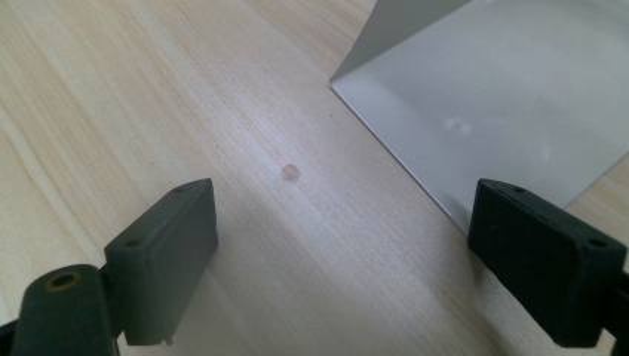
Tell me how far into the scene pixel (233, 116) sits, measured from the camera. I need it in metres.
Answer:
About 0.122m.
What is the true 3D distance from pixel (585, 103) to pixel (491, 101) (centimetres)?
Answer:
About 3.5cm.
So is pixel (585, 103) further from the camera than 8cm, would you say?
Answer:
Yes.
